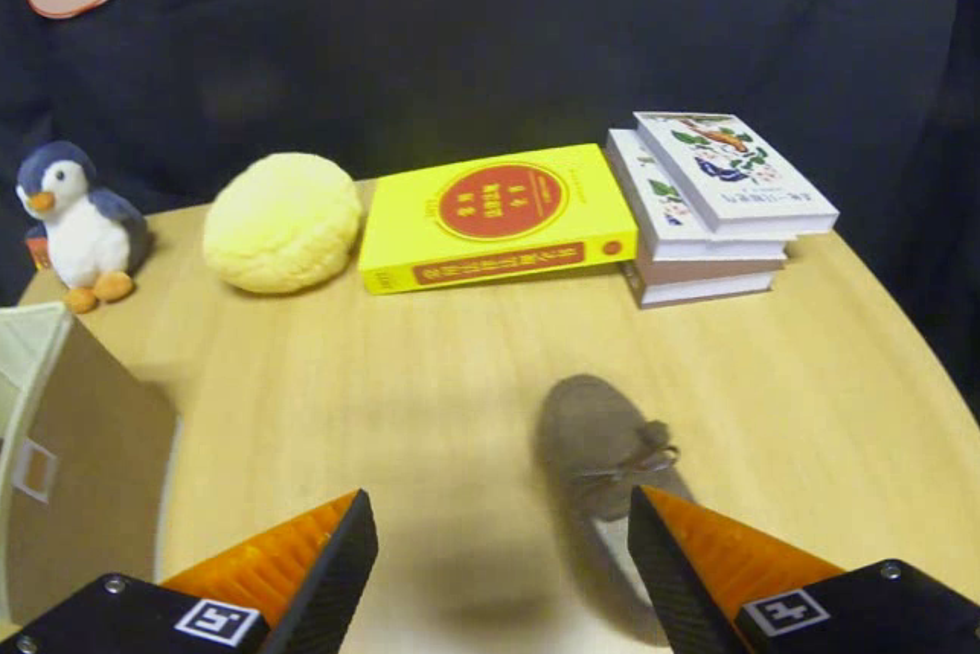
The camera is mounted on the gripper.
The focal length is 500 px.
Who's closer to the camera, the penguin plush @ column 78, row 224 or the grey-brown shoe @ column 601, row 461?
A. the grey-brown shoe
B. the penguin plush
A

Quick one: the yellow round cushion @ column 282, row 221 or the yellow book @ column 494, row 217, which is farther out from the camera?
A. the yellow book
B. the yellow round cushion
A

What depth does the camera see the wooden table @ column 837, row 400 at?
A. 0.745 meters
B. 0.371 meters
B

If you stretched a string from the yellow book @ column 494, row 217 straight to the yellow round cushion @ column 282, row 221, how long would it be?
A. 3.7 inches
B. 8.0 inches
B

